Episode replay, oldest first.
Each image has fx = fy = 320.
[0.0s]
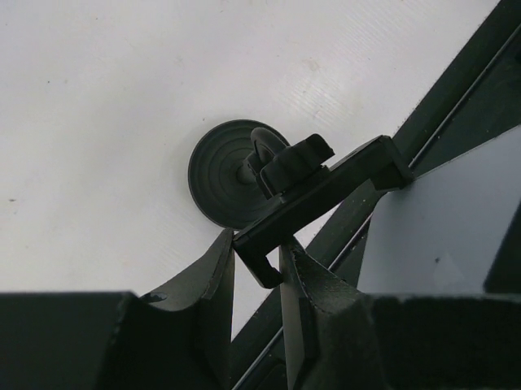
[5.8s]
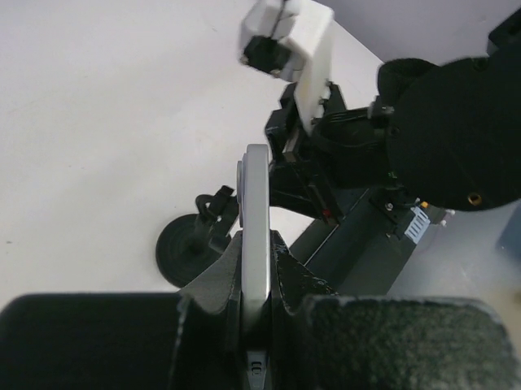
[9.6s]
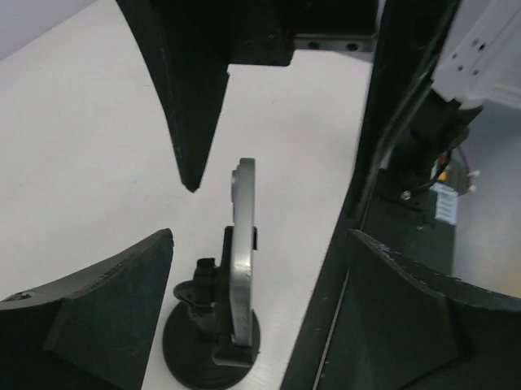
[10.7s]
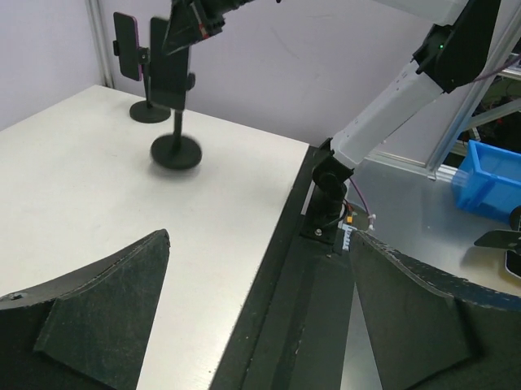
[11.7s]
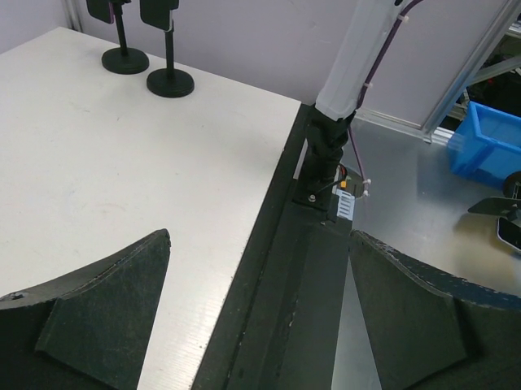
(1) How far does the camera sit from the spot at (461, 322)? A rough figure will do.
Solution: 7cm.
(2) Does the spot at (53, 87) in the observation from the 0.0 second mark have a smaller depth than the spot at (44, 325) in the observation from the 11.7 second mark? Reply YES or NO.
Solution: NO.
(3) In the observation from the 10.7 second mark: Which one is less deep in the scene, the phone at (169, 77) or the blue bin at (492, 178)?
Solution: The phone.
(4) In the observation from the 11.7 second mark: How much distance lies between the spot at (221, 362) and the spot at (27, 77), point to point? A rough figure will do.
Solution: 71cm.
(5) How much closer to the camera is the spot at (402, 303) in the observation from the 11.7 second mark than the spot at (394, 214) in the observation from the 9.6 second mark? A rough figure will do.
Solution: 38cm.
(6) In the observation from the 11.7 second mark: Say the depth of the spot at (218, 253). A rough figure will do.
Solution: 50cm.
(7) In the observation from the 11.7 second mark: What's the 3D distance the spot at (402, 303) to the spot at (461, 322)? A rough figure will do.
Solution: 3cm.
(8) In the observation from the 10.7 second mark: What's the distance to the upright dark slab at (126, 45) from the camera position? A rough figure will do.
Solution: 73cm.
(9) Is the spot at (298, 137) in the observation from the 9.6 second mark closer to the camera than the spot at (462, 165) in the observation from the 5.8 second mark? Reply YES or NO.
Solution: NO.
